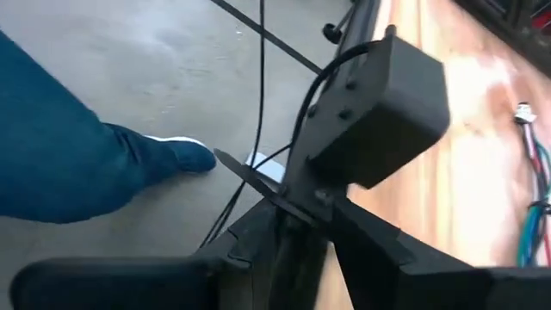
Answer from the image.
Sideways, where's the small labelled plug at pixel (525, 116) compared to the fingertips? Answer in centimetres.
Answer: right by 23.8
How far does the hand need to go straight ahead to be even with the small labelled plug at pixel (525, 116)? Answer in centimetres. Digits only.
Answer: 17.8
